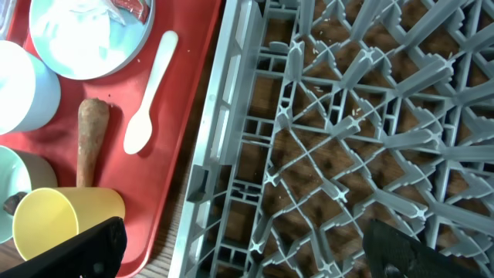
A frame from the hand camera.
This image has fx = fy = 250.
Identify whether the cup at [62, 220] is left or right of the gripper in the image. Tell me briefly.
The cup at [62, 220] is positioned to the gripper's left.
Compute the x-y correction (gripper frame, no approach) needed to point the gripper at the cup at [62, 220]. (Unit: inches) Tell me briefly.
It's 7.9 inches to the left and 4.9 inches down.
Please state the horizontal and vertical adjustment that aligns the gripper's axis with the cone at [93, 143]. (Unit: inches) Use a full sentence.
The gripper should go 7.3 inches to the left and 2.4 inches down.
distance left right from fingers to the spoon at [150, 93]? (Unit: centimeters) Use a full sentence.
The horizontal offset in the image from the tool tip to the spoon at [150, 93] is 11.7 centimeters to the left.
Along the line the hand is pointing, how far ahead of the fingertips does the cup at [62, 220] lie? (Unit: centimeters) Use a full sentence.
Along the tool axis, the cup at [62, 220] sits beyond the tool tip by 13.7 centimeters.
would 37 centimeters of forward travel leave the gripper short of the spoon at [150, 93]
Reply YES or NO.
NO.
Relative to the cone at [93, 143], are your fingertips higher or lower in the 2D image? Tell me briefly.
In the 2D image, the fingertips appear lower than the cone at [93, 143].
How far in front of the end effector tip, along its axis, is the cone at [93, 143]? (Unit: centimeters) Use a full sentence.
Along where the gripper points, the separation between its tips and the cone at [93, 143] is 20.1 centimeters.
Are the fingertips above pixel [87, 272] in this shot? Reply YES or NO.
YES.
